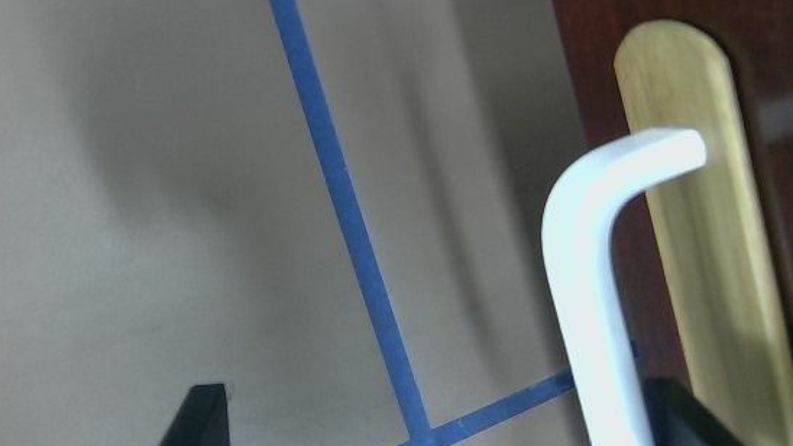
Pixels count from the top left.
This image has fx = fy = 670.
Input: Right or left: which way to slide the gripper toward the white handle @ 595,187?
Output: right
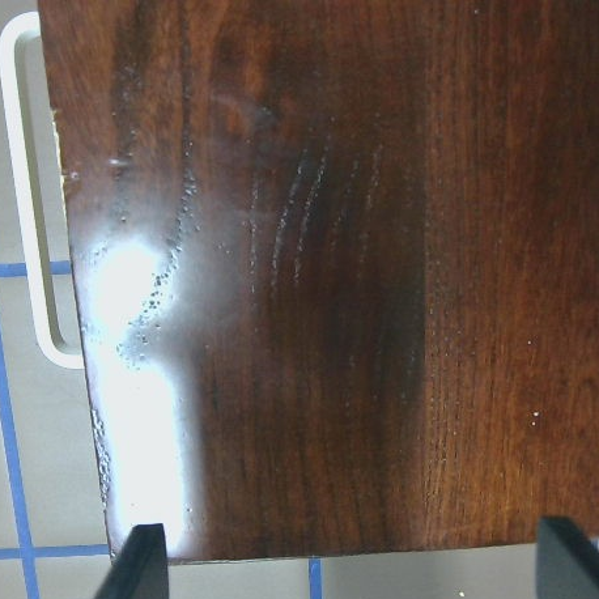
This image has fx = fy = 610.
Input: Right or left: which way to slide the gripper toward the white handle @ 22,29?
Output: left
